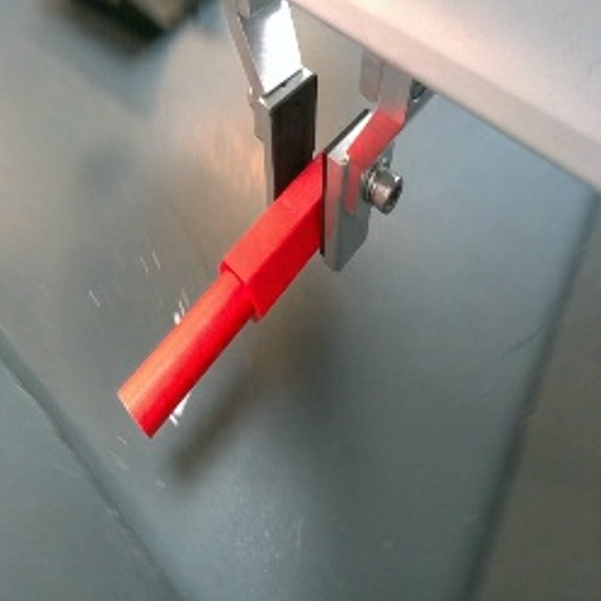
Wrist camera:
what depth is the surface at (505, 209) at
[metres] 0.193
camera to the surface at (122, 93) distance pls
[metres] 0.240
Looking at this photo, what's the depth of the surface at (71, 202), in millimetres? 202
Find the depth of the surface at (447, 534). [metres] 0.134
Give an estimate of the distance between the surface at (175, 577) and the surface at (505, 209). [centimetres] 19.3
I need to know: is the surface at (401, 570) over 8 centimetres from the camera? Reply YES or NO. YES
